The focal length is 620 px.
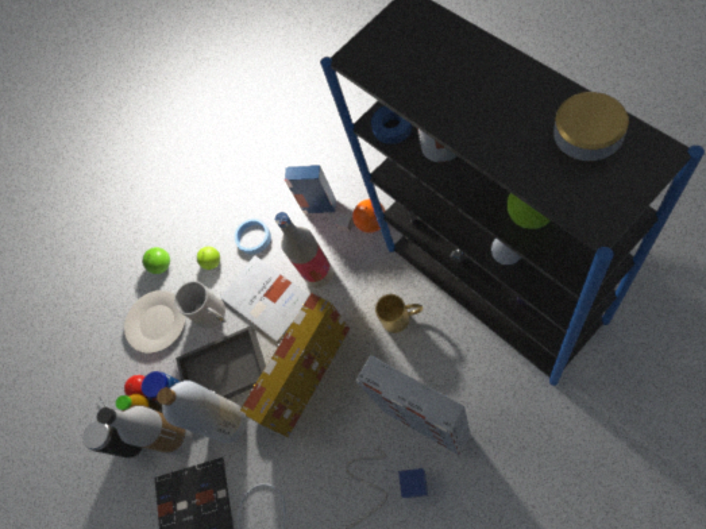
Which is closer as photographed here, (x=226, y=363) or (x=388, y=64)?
(x=388, y=64)

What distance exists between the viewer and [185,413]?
3.905 ft

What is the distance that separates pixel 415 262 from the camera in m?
1.486

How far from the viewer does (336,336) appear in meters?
1.405

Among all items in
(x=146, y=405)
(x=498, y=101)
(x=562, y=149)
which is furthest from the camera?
(x=146, y=405)

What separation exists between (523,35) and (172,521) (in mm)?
1499

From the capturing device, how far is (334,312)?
133.0 cm

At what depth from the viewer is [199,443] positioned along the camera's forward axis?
1431mm

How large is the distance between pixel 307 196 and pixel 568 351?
73.6cm

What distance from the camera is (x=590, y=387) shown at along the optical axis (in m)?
1.304

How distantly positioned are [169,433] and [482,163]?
0.914m

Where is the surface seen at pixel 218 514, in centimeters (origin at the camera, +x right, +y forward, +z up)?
(-28.7, 134.6, -53.3)

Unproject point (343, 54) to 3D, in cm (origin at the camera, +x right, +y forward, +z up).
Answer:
(-1.4, 91.4, 31.0)

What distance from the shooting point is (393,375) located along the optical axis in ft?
3.563

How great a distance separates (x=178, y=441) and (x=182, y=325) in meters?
0.288

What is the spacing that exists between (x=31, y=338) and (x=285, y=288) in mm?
682

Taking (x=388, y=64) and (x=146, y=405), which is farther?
(x=146, y=405)

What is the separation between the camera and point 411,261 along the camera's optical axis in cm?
149.0

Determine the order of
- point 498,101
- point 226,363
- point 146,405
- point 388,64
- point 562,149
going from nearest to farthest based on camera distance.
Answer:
point 562,149
point 498,101
point 388,64
point 146,405
point 226,363

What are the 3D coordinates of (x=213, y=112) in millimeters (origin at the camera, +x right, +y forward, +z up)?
(-402, 1807, 440)

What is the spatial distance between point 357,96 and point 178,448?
1.016 m

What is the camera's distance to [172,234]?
5.479 ft
